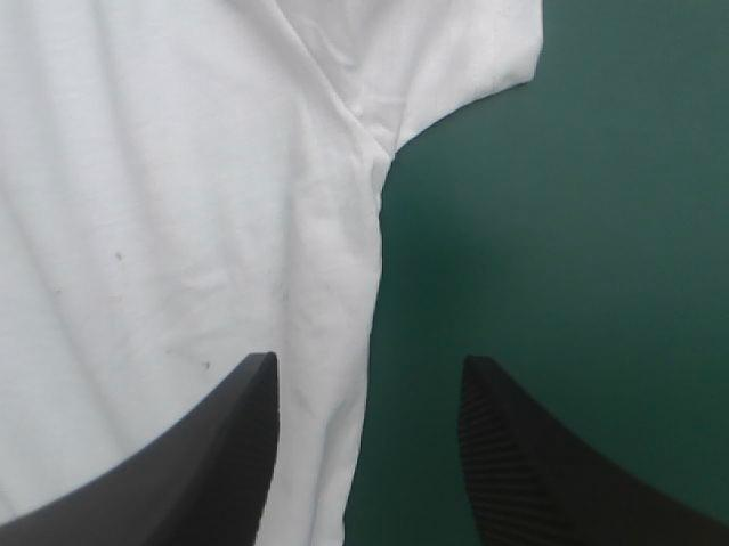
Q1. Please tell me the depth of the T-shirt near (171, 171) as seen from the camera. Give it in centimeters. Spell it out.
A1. Twenty-one centimetres

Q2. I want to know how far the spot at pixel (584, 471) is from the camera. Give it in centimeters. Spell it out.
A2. Eight centimetres

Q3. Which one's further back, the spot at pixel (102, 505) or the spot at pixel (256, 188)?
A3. The spot at pixel (256, 188)

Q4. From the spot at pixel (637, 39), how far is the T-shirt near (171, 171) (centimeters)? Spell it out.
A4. Seventeen centimetres

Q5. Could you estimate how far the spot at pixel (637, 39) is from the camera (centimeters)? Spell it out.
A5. Nineteen centimetres

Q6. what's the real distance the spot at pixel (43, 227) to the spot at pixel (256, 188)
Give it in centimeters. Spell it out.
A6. Eight centimetres

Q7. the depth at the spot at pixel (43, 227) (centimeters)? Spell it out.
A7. Twenty-one centimetres

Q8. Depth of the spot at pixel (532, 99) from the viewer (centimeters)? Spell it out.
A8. Twenty centimetres

